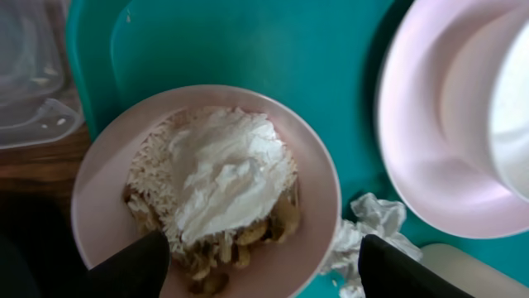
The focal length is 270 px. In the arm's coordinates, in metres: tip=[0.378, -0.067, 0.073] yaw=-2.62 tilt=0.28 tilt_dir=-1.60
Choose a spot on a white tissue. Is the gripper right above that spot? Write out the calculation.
White tissue: at (381, 213)
Where the gripper would land: (250, 193)
Offset right in the picture ~ 0.086 m
Offset up in the picture ~ -0.024 m
Picture right, in the arm's axes = (cos(yaw), sin(yaw)) = (cos(-2.62), sin(-2.62)) = (-0.867, -0.498)
Picture up, in the arm's axes = (-sin(yaw), cos(yaw)) = (0.498, -0.867)
Move = offset right * picture right + offset up * picture up = 0.086 * (-0.867, -0.498) + (-0.024) * (0.498, -0.867) = (-0.087, -0.022) m
Goal = tip + move = (0.378, -0.067) + (-0.087, -0.022) = (0.291, -0.089) m
Distance to move = sqrt((-0.087)**2 + (-0.022)**2) = 0.090 m
Lined up (within 0.02 m)? 0.090 >= 0.02, so no
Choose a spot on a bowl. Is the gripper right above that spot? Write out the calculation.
Bowl: at (285, 264)
Where the gripper would land: (250, 193)
Offset right in the picture ~ 0.019 m
Offset up in the picture ~ -0.041 m
Picture right, in the arm's axes = (cos(yaw), sin(yaw)) = (cos(-2.62), sin(-2.62)) = (-0.867, -0.498)
Picture up, in the arm's axes = (-sin(yaw), cos(yaw)) = (0.498, -0.867)
Move = offset right * picture right + offset up * picture up = 0.019 * (-0.867, -0.498) + (-0.041) * (0.498, -0.867) = (-0.037, 0.026) m
Goal = tip + move = (0.378, -0.067) + (-0.037, 0.026) = (0.341, -0.041) m
Distance to move = sqrt((-0.037)**2 + 0.026**2) = 0.045 m
Lined up (within 0.02 m)? 0.045 >= 0.02, so no
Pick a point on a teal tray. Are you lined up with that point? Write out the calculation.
Teal tray: at (296, 50)
Where the gripper would land: (250, 193)
Offset right in the picture ~ 0.029 m
Offset up in the picture ~ 0.077 m
Picture right, in the arm's axes = (cos(yaw), sin(yaw)) = (cos(-2.62), sin(-2.62)) = (-0.867, -0.498)
Picture up, in the arm's axes = (-sin(yaw), cos(yaw)) = (0.498, -0.867)
Move = offset right * picture right + offset up * picture up = 0.029 * (-0.867, -0.498) + 0.077 * (0.498, -0.867) = (0.013, -0.081) m
Goal = tip + move = (0.378, -0.067) + (0.013, -0.081) = (0.391, -0.148) m
Distance to move = sqrt(0.013**2 + (-0.081)**2) = 0.082 m
Lined up (within 0.02 m)? 0.082 >= 0.02, so no
